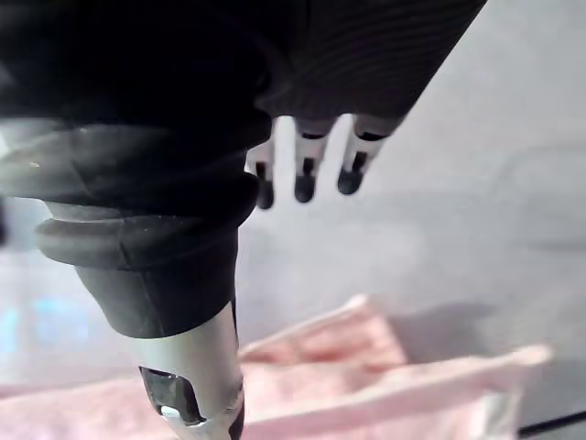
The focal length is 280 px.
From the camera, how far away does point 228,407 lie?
0.09 m

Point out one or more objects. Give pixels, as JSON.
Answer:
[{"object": "towel", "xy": [385, 376]}]

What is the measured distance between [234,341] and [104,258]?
51 millimetres

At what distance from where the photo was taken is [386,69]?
0.07 meters

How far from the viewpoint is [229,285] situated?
2.99 inches

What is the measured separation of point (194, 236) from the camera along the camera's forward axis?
5.6 cm

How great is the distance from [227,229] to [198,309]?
0.075 ft

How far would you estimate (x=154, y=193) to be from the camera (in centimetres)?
5.0

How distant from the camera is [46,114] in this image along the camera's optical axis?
4.1cm

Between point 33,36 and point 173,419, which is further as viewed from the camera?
point 173,419

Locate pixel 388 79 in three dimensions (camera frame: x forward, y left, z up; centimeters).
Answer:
(7.2, -2.7, 3.9)

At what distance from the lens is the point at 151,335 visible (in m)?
0.07

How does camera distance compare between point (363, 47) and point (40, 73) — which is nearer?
point (40, 73)

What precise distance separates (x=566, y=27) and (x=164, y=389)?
482 millimetres

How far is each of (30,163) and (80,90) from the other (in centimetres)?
1.6

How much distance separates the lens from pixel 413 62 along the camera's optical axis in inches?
2.65

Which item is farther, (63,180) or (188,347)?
(188,347)

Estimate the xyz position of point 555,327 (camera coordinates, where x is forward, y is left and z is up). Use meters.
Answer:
(0.287, -0.285, -0.103)
